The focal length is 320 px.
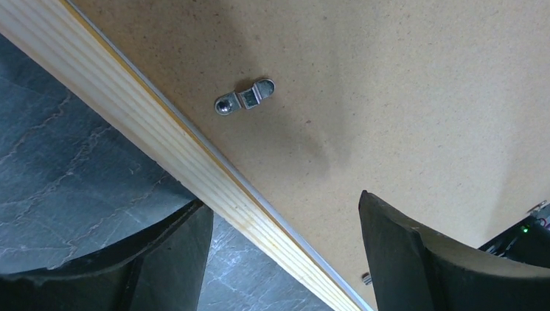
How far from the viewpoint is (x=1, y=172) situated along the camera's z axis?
108 mm

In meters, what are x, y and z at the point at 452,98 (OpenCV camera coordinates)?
(0.100, -0.032, 0.174)

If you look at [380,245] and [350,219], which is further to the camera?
[350,219]

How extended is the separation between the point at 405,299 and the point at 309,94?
85 millimetres

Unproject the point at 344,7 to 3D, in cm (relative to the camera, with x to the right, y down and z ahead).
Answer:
(2.7, -5.6, 12.1)

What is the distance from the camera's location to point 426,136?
183 mm

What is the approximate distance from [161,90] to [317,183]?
0.090 m

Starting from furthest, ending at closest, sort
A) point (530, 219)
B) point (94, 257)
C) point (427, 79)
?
point (530, 219), point (427, 79), point (94, 257)

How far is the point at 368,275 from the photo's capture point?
9.82 inches

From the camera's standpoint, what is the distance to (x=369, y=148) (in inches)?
6.63

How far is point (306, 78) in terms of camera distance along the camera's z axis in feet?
0.431

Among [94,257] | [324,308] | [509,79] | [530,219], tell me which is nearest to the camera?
[94,257]

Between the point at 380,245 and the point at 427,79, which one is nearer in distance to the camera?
the point at 380,245

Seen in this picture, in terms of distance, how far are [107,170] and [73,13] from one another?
0.056 m

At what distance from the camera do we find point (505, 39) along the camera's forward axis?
165mm

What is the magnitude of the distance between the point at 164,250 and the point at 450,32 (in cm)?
15.4

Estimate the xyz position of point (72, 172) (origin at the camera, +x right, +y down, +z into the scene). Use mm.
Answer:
(-73, 6, 119)

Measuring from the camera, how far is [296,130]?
0.473ft

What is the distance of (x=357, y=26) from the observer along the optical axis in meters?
0.127

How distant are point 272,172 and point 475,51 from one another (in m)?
0.123

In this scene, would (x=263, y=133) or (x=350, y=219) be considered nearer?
(x=263, y=133)

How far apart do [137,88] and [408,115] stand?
13.1cm

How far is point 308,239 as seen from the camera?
0.625ft
